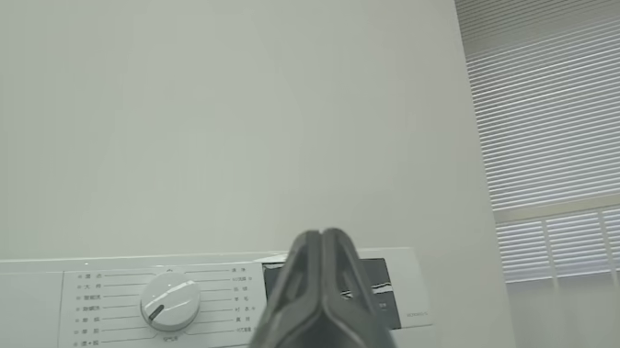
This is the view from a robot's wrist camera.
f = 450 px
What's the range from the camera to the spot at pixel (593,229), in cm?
152.9 centimetres.

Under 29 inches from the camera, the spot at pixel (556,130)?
No.

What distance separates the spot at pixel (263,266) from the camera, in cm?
49.9 centimetres.

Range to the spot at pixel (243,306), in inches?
18.6 inches.

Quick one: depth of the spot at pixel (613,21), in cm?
153.8 centimetres.

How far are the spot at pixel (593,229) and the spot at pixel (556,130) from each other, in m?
0.374 metres.

